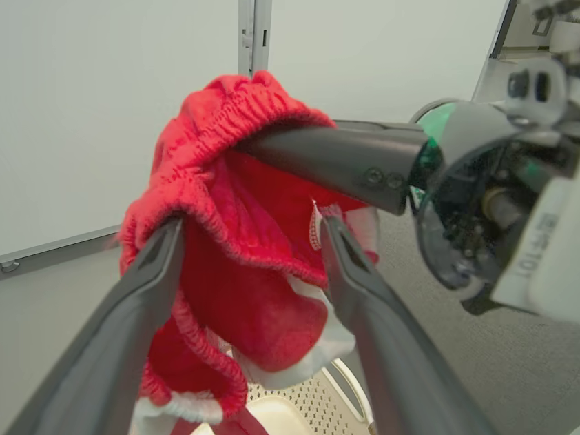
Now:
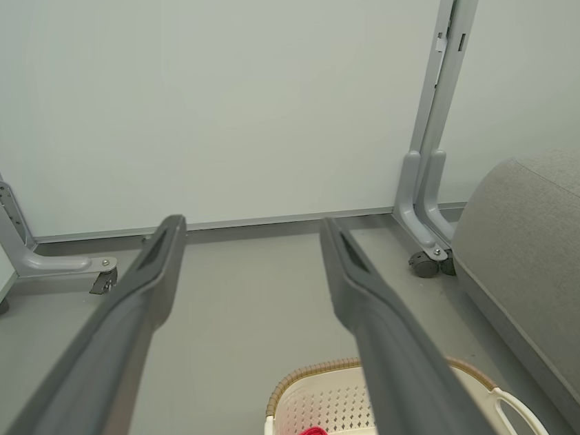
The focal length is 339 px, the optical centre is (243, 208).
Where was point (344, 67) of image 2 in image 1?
[157, 65]
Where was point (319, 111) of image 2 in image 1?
[141, 111]
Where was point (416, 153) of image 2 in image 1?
hidden
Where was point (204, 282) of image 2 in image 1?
[44, 313]
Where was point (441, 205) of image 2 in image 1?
hidden
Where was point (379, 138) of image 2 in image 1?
hidden
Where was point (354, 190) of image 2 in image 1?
hidden
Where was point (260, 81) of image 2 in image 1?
[66, 83]
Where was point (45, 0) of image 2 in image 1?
out of view
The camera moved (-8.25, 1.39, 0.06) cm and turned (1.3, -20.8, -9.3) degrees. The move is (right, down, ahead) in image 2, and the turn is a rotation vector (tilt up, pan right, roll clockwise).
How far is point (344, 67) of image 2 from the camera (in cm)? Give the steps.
Same point in image 1: (157, 65)
Lens distortion: small
With the camera's turn undone = (157, 65) rotated by (-1.3, 20.8, 9.3) degrees = (305, 74)
Shift in x = 305 - 344 = -39 px
Pixels from centre = 305 - 243 = 62 px
Depth = (focal length * move right - pixels from centre * move ahead) / shift = (339 * (-8.25) - 62 * 0.06) / (-39) = (-2796.75 - 3.72) / (-39) = -2800.47 / (-39) = 71.8 cm
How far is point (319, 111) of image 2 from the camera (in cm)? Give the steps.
Same point in image 1: (141, 111)
Lens distortion: small
With the camera's turn undone = (141, 111) rotated by (-1.3, 20.8, 9.3) degrees = (282, 118)
Shift in x = 282 - 319 = -37 px
Pixels from centre = 282 - 243 = 39 px
Depth = (focal length * move right - pixels from centre * move ahead) / shift = (339 * (-8.25) - 39 * 0.06) / (-37) = (-2796.75 - 2.34) / (-37) = -2799.09 / (-37) = 75.7 cm
